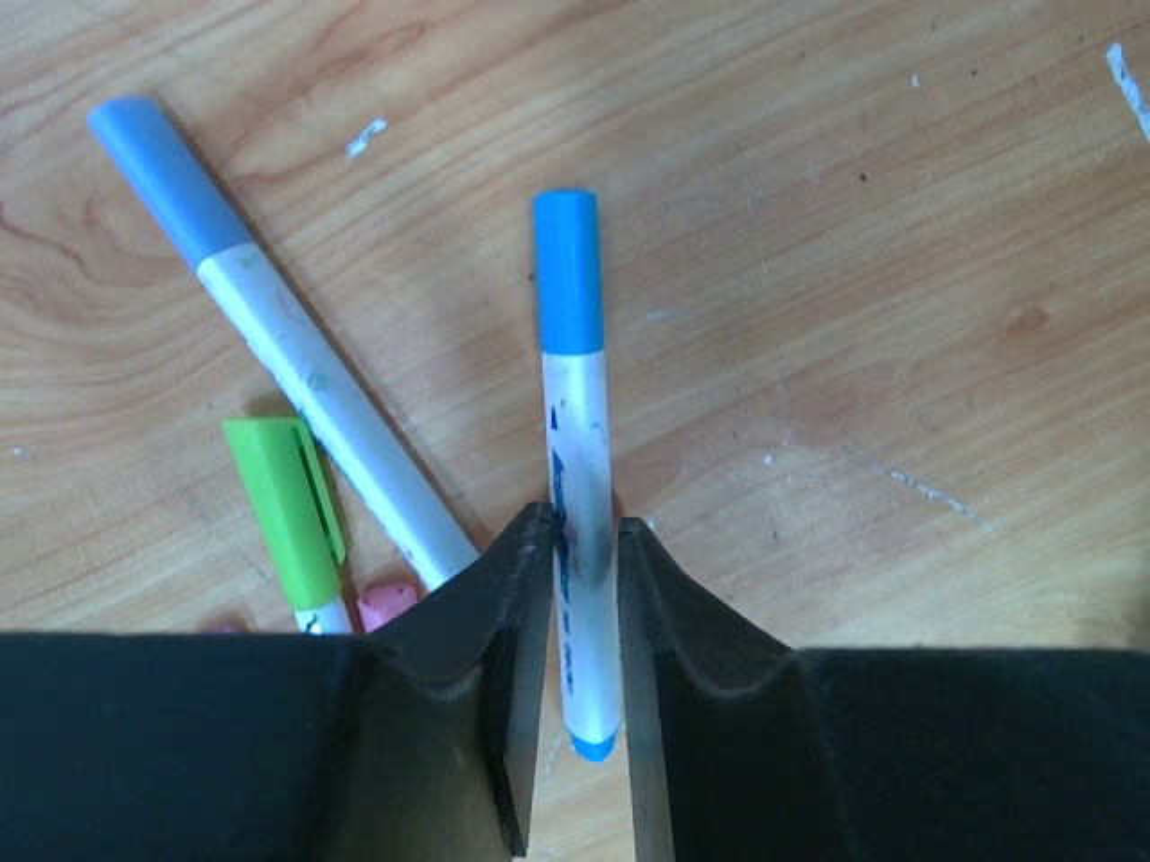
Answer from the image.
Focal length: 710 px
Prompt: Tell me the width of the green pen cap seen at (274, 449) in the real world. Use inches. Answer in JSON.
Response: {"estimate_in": 0.6}

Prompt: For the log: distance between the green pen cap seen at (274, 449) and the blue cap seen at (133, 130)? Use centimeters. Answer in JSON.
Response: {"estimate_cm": 6.1}

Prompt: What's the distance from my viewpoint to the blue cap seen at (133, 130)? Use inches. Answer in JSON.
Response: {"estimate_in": 4.8}

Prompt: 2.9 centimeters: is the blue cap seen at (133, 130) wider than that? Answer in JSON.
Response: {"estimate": false}

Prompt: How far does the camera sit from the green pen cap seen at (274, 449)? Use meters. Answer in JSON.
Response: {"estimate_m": 0.137}

